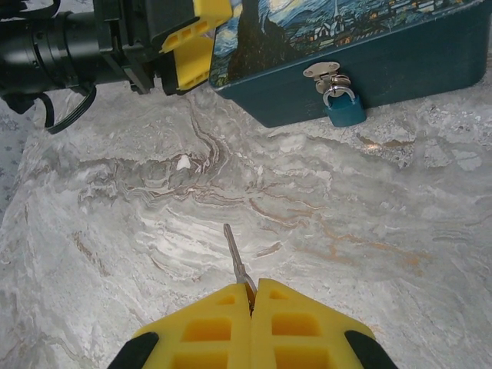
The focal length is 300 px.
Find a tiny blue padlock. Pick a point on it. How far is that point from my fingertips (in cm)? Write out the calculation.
Where the fingertips would meet: pixel (250, 298), depth ≈ 9.3 cm
Tiny blue padlock: pixel (346, 111), depth ≈ 21.8 cm
Forward = object depth - fingertip depth = 21.8 - 9.3 = 12.5 cm
Right of the fingertips ≈ 7.1 cm
Down from the fingertips ≈ -8.9 cm
Straight-line distance = √(forward² + right² + down²) = √(12.5² + 7.1² + (-8.9)²) = 16.9 cm
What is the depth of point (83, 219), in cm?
42.7
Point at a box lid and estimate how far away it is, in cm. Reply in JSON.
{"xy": [269, 34], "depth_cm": 20.4}
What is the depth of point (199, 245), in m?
0.29
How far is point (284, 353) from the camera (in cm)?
5.8
